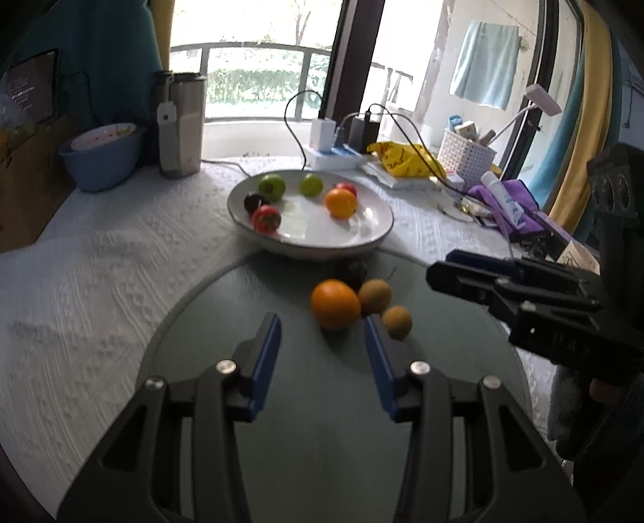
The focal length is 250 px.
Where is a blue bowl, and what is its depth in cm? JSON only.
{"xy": [119, 157], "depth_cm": 23.8}
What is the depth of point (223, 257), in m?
0.214
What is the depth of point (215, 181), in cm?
32.0
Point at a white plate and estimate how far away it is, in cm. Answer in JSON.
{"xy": [307, 233], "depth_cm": 25.3}
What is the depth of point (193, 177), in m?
0.322
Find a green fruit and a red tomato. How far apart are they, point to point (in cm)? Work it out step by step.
Green fruit: pixel (271, 186), depth ≈ 27.4 cm
Red tomato: pixel (267, 218), depth ≈ 21.9 cm
Difference in the image plane ≈ 4.9 cm
Depth difference = 27.4 - 21.9 = 5.5 cm
Distance = √(difference in the image plane² + depth difference²) = √(4.9² + 5.5²) = 7.4 cm
